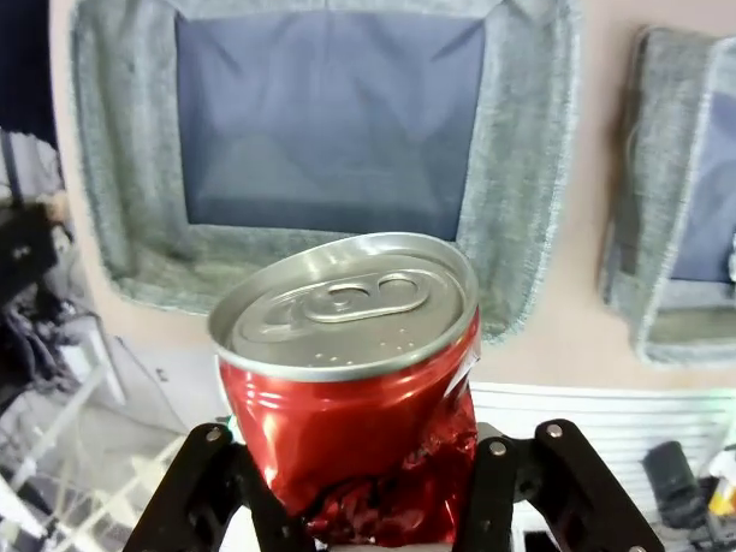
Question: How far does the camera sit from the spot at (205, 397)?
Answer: 169.4cm.

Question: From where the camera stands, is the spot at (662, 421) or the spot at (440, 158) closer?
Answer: The spot at (440, 158).

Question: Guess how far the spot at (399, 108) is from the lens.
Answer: 26.7cm.

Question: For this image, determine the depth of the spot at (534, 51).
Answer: 22.2cm.

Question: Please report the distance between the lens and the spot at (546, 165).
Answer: 21.1cm.

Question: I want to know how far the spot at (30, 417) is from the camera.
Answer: 213.0cm.

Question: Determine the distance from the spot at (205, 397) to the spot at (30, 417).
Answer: 164.0cm.

